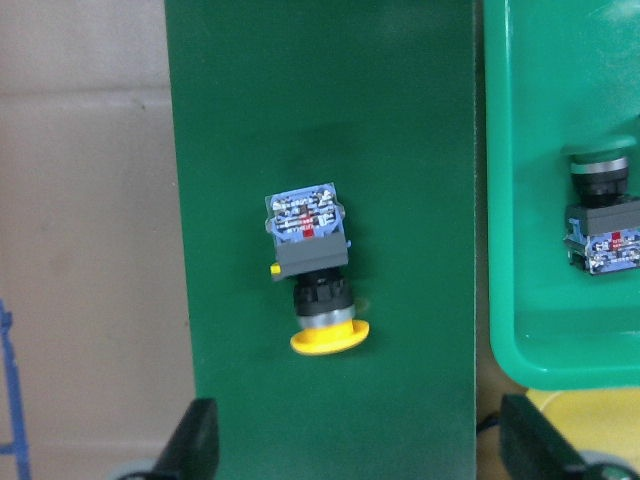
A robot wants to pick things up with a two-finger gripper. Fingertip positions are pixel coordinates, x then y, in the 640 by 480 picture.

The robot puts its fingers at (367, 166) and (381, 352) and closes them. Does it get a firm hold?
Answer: No

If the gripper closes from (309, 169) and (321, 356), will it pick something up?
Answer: Yes

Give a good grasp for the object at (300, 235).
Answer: [[251, 279], [371, 255]]

